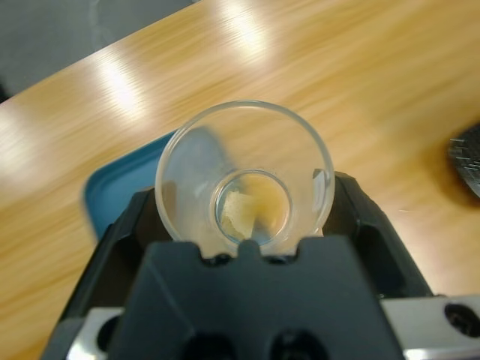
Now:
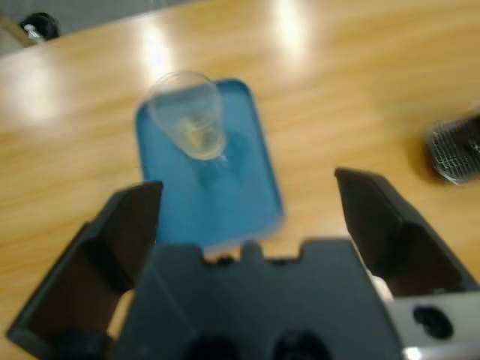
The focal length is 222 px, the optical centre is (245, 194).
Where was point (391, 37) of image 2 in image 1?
[378, 31]
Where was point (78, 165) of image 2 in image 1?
[35, 267]
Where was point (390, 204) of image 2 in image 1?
on the gripper
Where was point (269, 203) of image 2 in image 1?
hidden
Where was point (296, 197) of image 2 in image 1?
hidden
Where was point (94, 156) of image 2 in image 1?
[52, 252]
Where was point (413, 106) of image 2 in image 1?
[426, 111]
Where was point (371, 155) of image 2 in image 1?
[390, 185]
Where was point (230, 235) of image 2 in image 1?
hidden
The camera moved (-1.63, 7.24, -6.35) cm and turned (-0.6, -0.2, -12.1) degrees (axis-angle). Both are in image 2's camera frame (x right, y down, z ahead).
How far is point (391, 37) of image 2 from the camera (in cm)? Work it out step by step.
Match in image 1: (378, 31)
Lens distortion: small
With the camera's turn undone = (378, 31) rotated by (0.6, 0.2, 12.1) degrees = (412, 59)
Shift in y = 59 − 37 = 22 px
Pixels from centre = 59 − 194 = -135 px
Depth = (focal length × move down − pixels from centre × move ahead) / shift = (222 × 7.24 − (-135) × (-6.35)) / 22 = (1607.28 − 857.25) / 22 = 750.03 / 22 = 34.1 cm
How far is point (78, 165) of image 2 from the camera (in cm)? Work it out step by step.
Match in image 1: (35, 267)
Lens distortion: small
With the camera's turn undone = (35, 267) rotated by (0.6, 0.2, 12.1) degrees = (27, 219)
Shift in y = 219 − 165 = 54 px
Pixels from centre = 219 − 194 = 25 px
Depth = (focal length × move down − pixels from centre × move ahead) / shift = (222 × 7.24 − 25 × (-6.35)) / 54 = (1607.28 − (-158.75)) / 54 = 1766.03 / 54 = 32.7 cm
